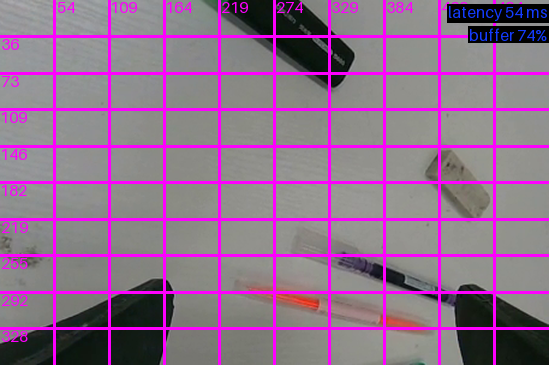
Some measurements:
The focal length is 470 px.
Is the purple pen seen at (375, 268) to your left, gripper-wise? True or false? false
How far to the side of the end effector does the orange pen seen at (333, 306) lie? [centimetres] 0.8 to the right
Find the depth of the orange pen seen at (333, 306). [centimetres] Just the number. 29.0
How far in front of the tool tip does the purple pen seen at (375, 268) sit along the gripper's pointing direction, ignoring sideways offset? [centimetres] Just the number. 9.3
